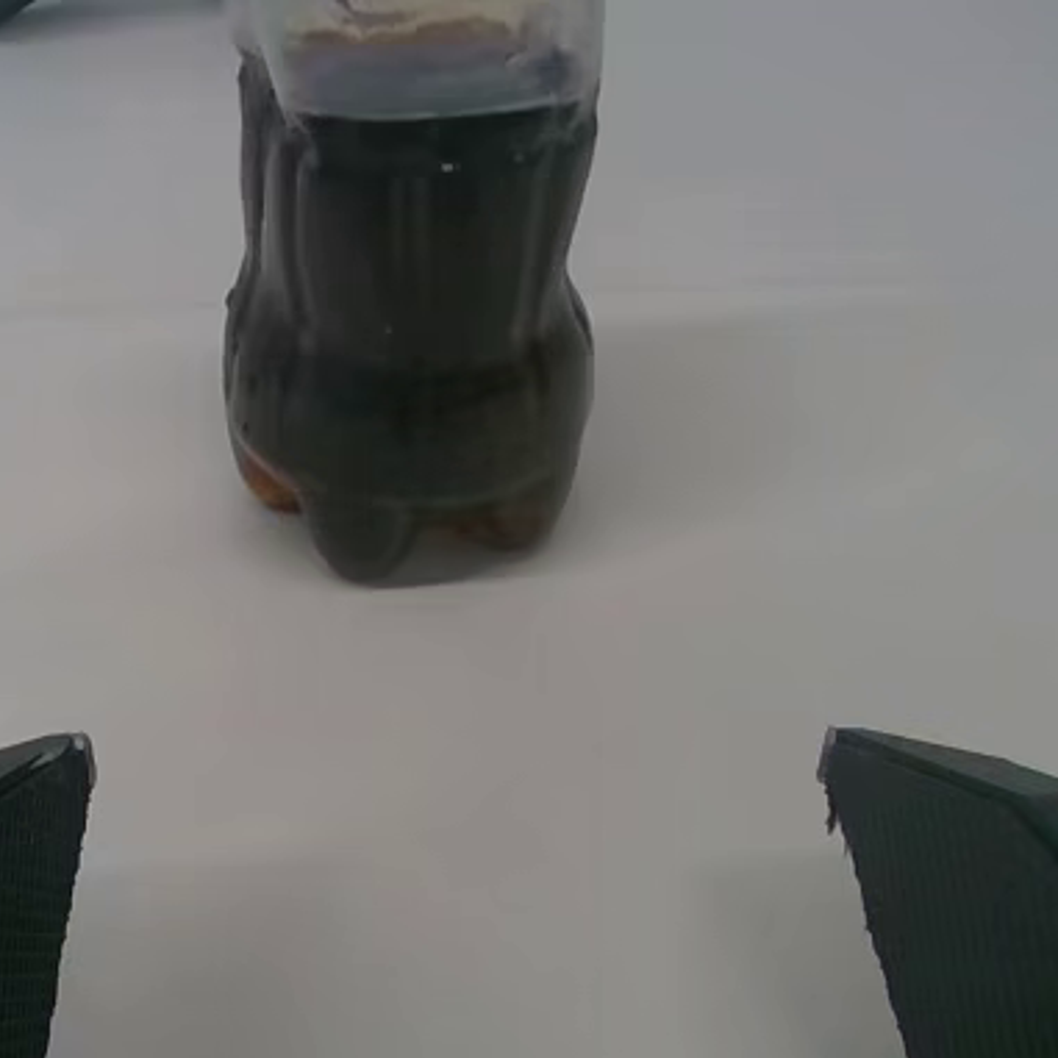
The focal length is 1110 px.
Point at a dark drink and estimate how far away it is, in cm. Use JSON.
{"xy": [409, 334], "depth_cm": 15.4}
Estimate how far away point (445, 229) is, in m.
0.143
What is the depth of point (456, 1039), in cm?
12.4
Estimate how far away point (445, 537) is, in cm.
19.1
